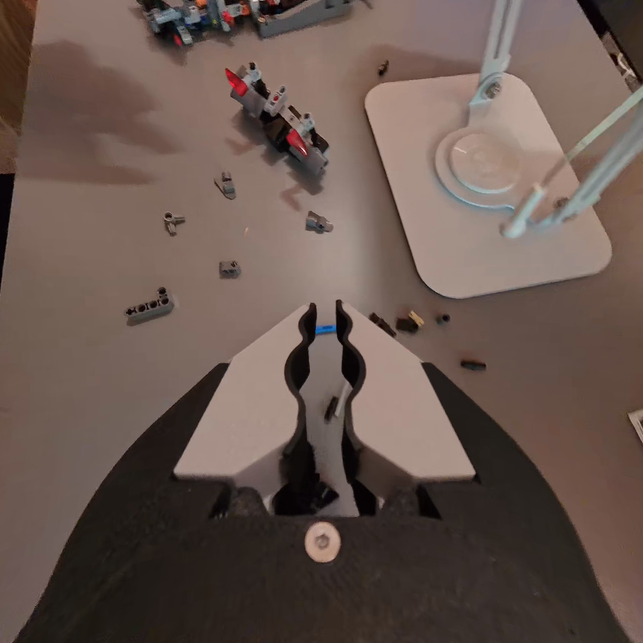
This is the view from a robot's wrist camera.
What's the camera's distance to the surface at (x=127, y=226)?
243 mm
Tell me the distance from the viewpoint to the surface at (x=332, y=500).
181 mm
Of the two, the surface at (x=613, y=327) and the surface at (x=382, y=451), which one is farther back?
the surface at (x=613, y=327)
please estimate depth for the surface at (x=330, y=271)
237 mm
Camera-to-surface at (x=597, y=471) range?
195 mm
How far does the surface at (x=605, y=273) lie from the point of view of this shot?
245 mm
